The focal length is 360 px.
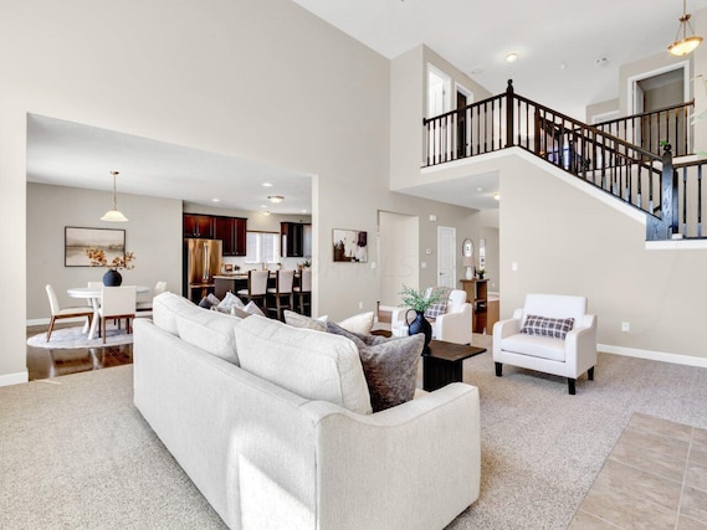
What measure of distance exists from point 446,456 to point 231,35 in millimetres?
5372

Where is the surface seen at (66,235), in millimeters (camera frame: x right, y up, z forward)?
(-5507, 572, 6685)

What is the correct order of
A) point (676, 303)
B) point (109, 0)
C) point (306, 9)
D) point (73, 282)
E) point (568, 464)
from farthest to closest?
point (73, 282) > point (306, 9) > point (676, 303) > point (109, 0) > point (568, 464)

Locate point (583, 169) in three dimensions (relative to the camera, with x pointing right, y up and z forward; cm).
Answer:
(319, 133, 524)

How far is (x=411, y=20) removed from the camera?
6.05 m

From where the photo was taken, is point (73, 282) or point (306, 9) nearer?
point (306, 9)

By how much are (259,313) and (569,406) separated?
2666mm

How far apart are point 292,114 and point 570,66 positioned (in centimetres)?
601

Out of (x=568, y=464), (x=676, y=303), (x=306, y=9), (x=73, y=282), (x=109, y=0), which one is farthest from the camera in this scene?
(x=73, y=282)

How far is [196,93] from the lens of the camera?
173 inches

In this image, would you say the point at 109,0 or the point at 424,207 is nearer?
the point at 109,0

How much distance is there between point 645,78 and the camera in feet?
24.2

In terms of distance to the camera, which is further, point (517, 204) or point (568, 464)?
point (517, 204)

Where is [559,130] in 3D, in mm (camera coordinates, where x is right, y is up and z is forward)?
(3048, 1994, 5564)

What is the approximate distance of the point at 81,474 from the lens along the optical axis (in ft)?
6.33

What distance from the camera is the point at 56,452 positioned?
2.15 m

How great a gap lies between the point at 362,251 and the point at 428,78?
3.47m

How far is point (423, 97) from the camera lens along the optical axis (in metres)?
6.81

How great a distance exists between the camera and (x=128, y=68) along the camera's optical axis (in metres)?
3.84

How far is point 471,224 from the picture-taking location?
9966mm

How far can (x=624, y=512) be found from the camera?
182 centimetres

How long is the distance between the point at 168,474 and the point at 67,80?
3.84m

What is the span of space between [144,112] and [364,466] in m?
4.39
